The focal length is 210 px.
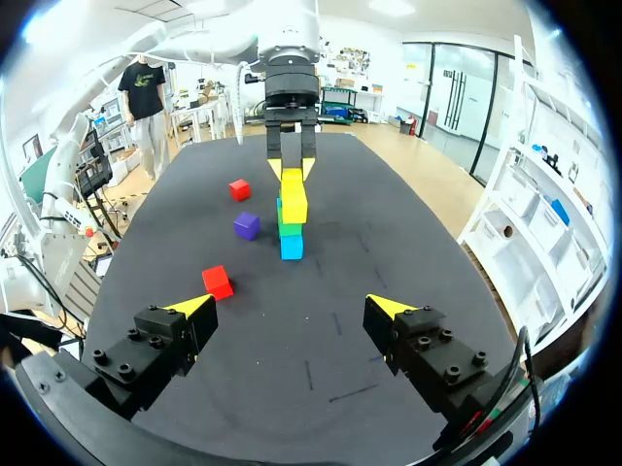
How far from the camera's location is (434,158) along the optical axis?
2829 millimetres

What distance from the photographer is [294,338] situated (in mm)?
211

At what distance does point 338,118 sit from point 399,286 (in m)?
4.21

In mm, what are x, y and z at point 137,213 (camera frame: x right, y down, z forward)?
(-374, -31, 373)

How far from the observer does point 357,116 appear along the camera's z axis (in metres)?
4.00

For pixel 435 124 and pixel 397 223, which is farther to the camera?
pixel 435 124

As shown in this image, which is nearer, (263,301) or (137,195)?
(263,301)

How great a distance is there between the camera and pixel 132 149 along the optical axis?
240.8 cm

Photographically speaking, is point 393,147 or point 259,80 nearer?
point 259,80

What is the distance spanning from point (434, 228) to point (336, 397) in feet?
1.17

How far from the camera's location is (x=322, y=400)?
155 millimetres

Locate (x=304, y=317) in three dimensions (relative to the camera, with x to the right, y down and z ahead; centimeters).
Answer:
(0.8, 11.1, 23.1)

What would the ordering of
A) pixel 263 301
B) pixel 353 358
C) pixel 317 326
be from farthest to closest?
pixel 263 301
pixel 317 326
pixel 353 358

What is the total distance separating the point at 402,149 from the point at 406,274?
3401 millimetres

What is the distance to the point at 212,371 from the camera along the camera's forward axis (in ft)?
0.56

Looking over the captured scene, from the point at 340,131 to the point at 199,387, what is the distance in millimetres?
3844

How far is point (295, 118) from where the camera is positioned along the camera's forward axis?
26.6cm

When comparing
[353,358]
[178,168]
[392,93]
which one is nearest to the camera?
[353,358]

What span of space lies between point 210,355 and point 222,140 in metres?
0.72

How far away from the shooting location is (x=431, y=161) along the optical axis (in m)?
2.69

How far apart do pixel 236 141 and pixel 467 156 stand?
4.05m

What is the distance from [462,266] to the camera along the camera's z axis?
0.28 metres

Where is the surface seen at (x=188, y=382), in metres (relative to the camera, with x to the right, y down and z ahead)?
(-0.123, 0.176, 0.155)
